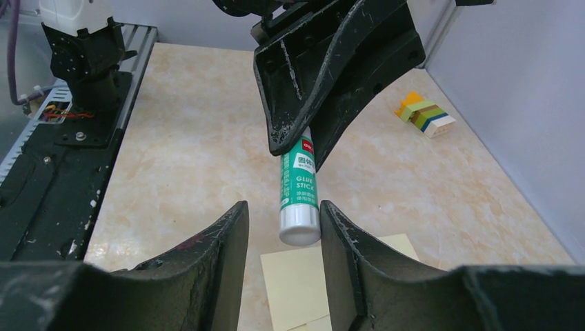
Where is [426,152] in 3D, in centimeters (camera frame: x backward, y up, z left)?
(-58.8, 3.1, -26.5)

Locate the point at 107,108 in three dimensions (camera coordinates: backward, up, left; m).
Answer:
(-0.488, 0.097, 0.305)

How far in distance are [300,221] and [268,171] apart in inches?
13.77

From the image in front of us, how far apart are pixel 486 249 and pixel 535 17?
1.522ft

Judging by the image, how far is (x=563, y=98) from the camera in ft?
1.708

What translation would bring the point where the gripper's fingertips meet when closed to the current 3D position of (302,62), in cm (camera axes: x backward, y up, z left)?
(-4.3, 8.8, -1.0)

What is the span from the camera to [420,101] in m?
0.649

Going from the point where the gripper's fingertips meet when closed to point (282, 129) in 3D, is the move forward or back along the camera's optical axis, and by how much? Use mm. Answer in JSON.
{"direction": "forward", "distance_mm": 19}

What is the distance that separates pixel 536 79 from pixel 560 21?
0.332 feet

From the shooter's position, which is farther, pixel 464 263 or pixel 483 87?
pixel 483 87

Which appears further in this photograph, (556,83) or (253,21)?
(253,21)

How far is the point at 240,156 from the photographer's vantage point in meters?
0.488

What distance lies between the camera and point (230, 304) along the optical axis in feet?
0.302

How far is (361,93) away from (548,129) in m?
0.549

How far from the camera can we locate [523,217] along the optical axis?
0.518 metres

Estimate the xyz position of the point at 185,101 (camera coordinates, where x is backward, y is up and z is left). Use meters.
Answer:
(-0.554, 0.123, 0.200)

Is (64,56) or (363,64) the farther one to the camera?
(64,56)

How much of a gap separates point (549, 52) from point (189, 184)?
67.7 cm

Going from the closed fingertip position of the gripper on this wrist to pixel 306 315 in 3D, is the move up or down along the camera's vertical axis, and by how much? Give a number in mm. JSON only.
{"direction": "down", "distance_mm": 150}

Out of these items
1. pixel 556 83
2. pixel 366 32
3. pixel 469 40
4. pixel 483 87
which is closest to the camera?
pixel 366 32

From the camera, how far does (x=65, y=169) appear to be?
40.7cm

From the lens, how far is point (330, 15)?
7.21 inches

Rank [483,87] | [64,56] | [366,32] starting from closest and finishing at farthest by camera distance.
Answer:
[366,32]
[64,56]
[483,87]

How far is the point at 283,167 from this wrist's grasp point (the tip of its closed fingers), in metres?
0.023

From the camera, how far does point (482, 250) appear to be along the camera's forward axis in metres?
0.453

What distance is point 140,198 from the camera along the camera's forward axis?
1.326 feet

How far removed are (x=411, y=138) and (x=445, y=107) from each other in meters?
0.186
